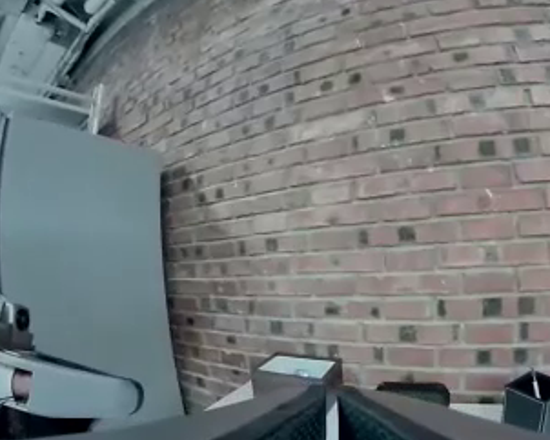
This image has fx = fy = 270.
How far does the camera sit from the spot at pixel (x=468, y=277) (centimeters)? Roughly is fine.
49 cm.
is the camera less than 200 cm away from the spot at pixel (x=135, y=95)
Yes.
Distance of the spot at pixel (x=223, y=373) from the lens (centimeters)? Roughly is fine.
It's roughly 84 cm from the lens.
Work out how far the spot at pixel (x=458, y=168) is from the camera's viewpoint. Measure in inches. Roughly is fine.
About 20 in.
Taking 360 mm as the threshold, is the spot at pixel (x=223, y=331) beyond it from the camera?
Yes.
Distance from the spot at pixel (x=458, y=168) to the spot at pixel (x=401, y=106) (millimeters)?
Looks like 203 mm.
